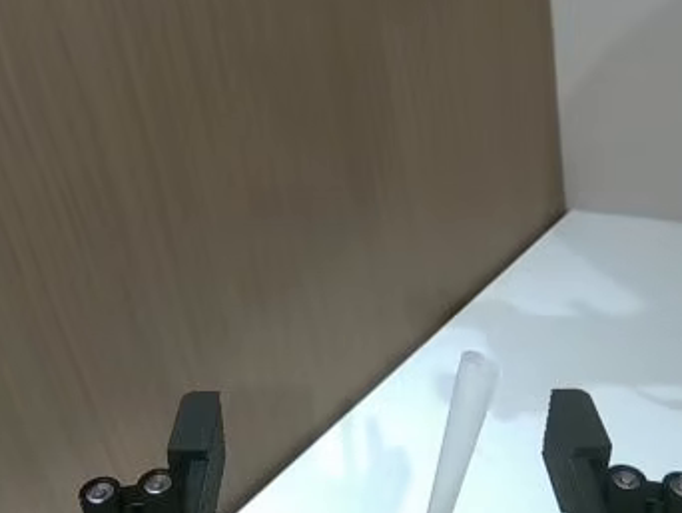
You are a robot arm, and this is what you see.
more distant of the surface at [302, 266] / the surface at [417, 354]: the surface at [417, 354]
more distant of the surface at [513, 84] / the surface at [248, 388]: the surface at [513, 84]
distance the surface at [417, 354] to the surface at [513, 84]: 23 centimetres
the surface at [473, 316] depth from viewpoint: 61 centimetres
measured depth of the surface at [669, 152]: 66 centimetres
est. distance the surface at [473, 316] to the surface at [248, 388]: 22 centimetres
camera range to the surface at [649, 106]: 65 centimetres
